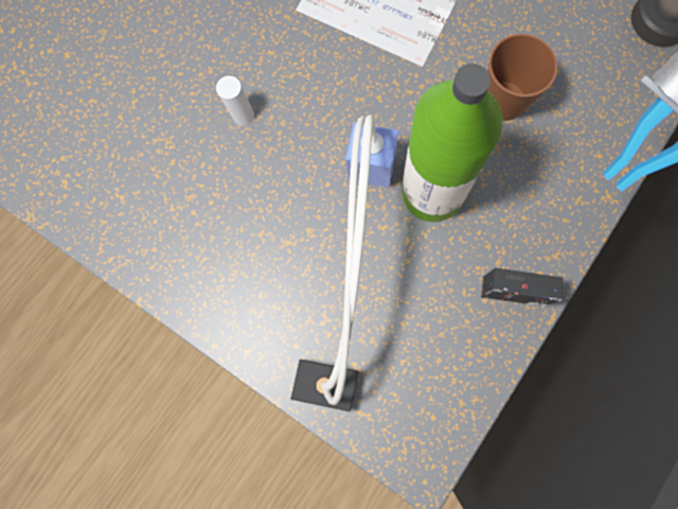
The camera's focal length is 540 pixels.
Of the surface at (409, 4) and the bottle at (450, 143), the more remote from the camera is the surface at (409, 4).
Seen from the camera, the box at (521, 286) lies at a depth of 64cm.
Measured from the camera, the cylinder at (235, 101) is 72cm away.
Seen from the camera, the cup at (520, 72) lies at a depth of 74cm.
From where the picture was taken, the surface at (426, 181) is about 60cm away.
The 3D distance between the surface at (409, 4) and the box at (521, 286) comes to 46cm.
Comparing how far the surface at (530, 15) and the surface at (256, 463) are from the camera, the nearer is the surface at (530, 15).
The surface at (379, 17) lies at roughly 81cm from the camera.
